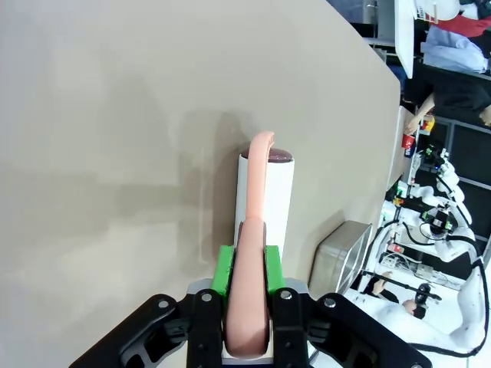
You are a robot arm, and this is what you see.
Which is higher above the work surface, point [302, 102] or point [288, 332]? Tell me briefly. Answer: Point [288, 332] is higher.
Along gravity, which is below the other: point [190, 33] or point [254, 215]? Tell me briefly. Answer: It's point [190, 33].
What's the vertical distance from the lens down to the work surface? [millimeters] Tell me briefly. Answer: The camera is at 143mm.
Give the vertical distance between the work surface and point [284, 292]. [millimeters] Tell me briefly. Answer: Its height is 102mm.
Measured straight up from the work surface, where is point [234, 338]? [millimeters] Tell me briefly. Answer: Its height is 96mm.
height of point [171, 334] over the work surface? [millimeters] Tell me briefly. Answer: It's 75mm up.
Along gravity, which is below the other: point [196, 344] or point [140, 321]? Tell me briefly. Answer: Point [140, 321] is lower.
